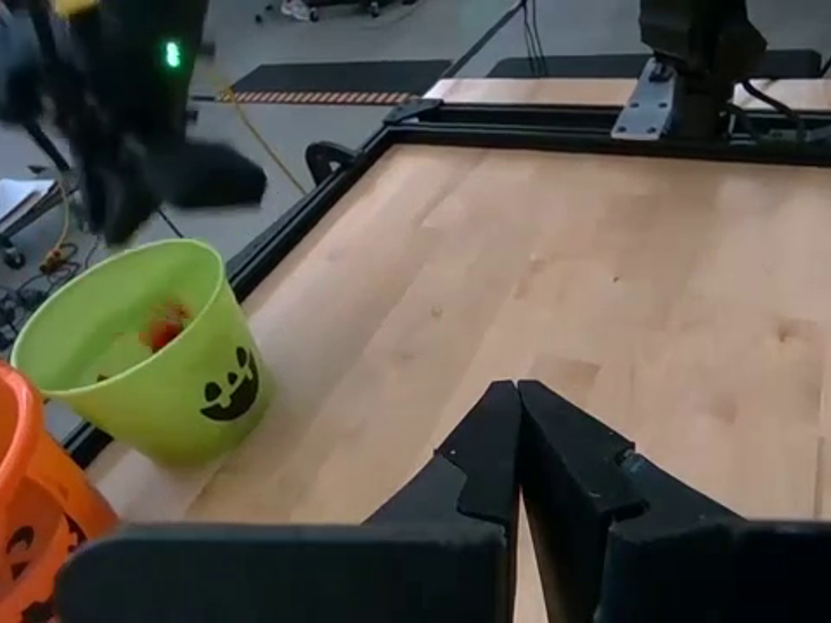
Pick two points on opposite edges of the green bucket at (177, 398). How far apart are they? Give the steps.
Real size ≈ 16.2 cm
Edges: (97, 265), (180, 463)
Size in pixels = √((180 - 97)² + (463 - 265)²) = 215 px
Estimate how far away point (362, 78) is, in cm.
329.6
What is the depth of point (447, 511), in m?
0.06
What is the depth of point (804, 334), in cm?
39.2
